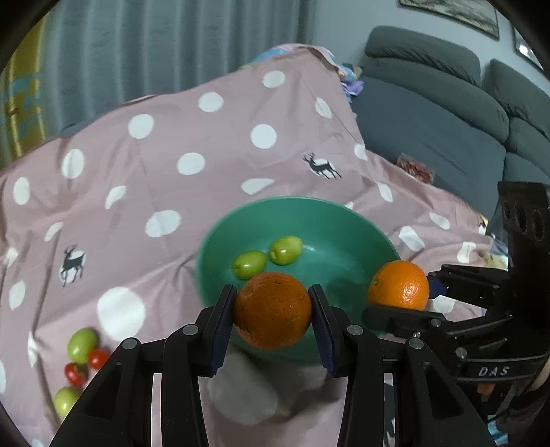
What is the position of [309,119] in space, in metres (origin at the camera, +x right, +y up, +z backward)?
(0.098, 0.317, -0.513)

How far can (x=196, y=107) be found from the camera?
47.0 centimetres

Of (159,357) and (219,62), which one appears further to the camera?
(219,62)

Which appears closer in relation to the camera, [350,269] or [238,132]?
[350,269]

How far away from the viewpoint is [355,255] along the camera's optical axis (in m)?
0.27

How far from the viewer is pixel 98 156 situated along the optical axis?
1.170 ft

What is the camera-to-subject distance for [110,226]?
0.32 m

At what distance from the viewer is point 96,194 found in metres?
0.37

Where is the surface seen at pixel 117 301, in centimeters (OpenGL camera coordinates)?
(-19.1, -8.1, -19.8)

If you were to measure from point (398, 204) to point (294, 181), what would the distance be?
0.28 m

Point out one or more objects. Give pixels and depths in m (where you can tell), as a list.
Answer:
- pink polka-dot cloth (172, 193): 0.398 m
- grey sofa (447, 113)
- green bowl (361, 224): 0.246 m

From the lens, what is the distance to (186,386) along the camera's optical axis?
48 millimetres

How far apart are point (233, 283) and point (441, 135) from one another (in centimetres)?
73.4

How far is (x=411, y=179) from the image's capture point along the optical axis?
49.7cm

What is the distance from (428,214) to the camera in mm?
456

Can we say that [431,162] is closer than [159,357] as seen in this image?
No

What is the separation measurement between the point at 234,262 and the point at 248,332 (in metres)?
0.17

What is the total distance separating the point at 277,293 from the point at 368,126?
0.70 meters
